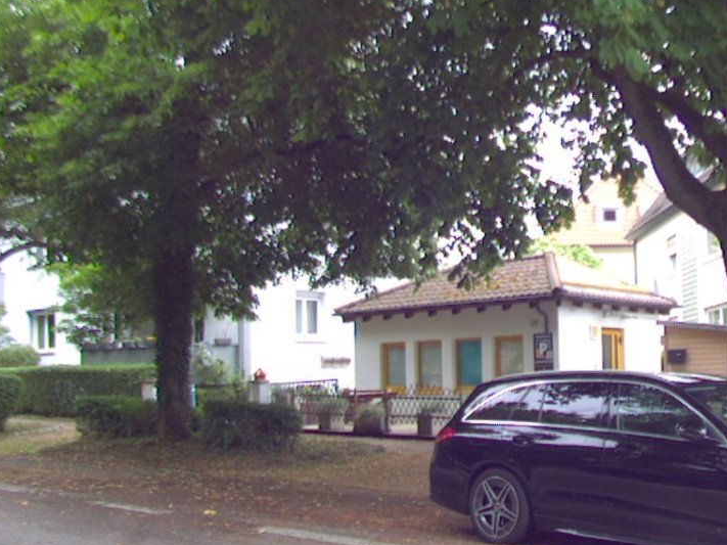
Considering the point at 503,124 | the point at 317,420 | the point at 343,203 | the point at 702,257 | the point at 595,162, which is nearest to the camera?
the point at 503,124

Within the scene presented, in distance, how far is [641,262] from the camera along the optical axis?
127ft

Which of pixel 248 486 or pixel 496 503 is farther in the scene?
pixel 248 486

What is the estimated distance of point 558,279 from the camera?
2106cm

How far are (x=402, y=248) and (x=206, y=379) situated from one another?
1114 cm

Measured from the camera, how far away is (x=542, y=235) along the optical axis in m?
16.6

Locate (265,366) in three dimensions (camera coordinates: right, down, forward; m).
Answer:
(-2.55, 2.48, 27.93)

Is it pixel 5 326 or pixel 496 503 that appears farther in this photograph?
pixel 5 326

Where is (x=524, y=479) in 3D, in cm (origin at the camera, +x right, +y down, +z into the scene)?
(129, 161, 803)

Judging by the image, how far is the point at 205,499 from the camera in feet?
39.1

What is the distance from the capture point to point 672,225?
112 feet

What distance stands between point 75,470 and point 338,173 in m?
6.11

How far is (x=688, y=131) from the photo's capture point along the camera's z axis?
12.0 m

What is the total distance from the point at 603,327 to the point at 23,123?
39.7ft

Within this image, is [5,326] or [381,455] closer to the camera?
[381,455]

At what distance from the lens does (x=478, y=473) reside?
842cm

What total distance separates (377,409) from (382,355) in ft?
12.9

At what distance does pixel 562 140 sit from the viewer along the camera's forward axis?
15.7m

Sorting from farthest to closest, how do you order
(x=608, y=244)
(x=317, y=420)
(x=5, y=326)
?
(x=608, y=244), (x=5, y=326), (x=317, y=420)

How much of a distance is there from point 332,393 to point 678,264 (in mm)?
14912

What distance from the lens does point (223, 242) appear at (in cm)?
2030

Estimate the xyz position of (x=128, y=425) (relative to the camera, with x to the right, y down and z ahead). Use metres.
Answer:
(-4.09, 2.65, 18.61)

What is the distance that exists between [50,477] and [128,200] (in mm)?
4021
